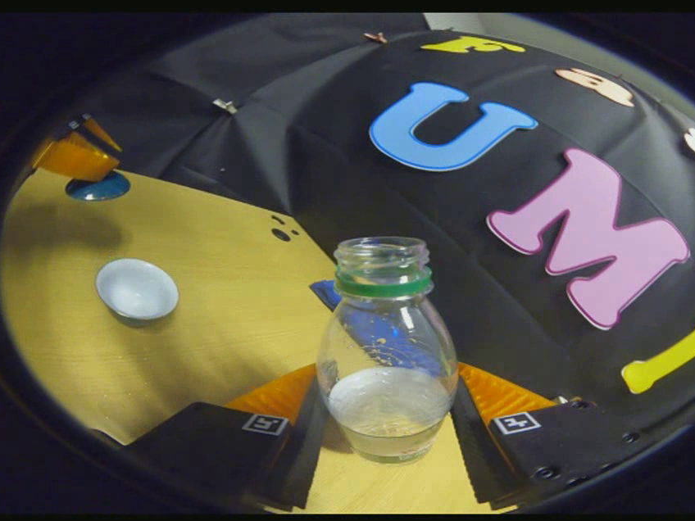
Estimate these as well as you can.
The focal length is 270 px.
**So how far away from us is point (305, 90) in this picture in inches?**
26.4

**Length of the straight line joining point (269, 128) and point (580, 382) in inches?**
45.0

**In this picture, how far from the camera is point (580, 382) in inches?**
13.9

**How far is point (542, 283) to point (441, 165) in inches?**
14.8

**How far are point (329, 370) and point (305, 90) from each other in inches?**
34.4

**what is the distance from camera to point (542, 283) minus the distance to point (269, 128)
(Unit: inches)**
-11.9

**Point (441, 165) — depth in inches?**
22.6

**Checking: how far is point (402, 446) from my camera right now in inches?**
3.8

